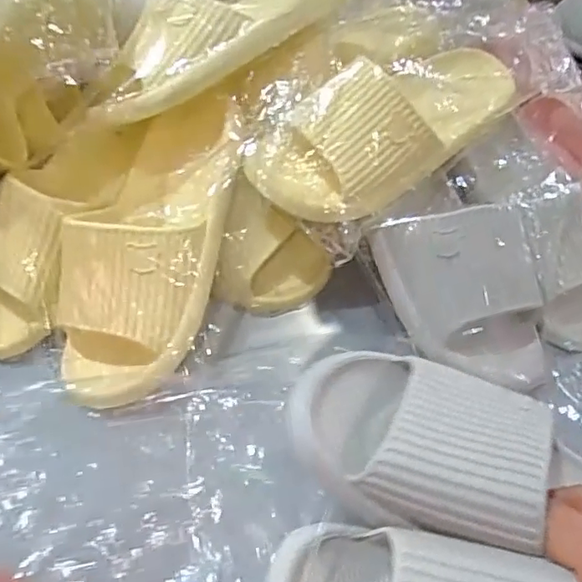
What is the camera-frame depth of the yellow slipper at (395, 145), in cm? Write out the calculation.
Opposite edges: (276, 205), (480, 49)
True size parallel to the image plane ≈ 21.1 cm
Apparent size = √((480 − 276)² + (205 − 49)²) = 257 px
Focal length ≈ 590 px
Distance = focal length × true size ÷ apparent size = 590 × 21.1 ÷ 257 = 48.4 cm
